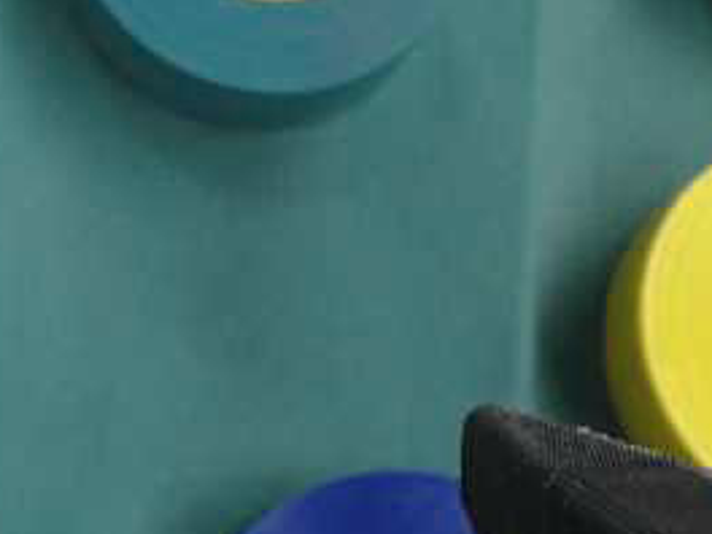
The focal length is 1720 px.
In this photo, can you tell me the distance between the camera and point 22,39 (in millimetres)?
315

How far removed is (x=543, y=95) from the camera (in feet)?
1.11

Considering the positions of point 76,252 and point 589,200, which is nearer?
point 76,252

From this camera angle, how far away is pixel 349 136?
0.33 m

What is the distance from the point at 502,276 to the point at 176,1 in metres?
0.08

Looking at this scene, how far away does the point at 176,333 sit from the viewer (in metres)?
0.30

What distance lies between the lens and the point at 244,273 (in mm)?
312

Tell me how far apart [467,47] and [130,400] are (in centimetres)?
9.6

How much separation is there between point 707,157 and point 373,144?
66mm

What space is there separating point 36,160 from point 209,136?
0.106 feet

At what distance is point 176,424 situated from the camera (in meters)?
0.30

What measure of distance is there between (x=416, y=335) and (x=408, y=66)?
5.3cm

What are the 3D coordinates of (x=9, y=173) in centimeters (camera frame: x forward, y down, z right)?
(30.6, -1.7, -6.2)

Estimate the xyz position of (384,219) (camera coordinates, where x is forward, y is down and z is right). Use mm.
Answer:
(321, -9, 5)

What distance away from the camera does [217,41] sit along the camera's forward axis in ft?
1.00

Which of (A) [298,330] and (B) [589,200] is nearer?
(A) [298,330]

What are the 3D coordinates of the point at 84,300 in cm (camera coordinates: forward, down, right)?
(30.3, 0.6, -4.8)

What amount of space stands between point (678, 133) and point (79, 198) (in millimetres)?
117

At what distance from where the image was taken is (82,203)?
308mm

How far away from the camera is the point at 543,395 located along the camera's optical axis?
319 millimetres
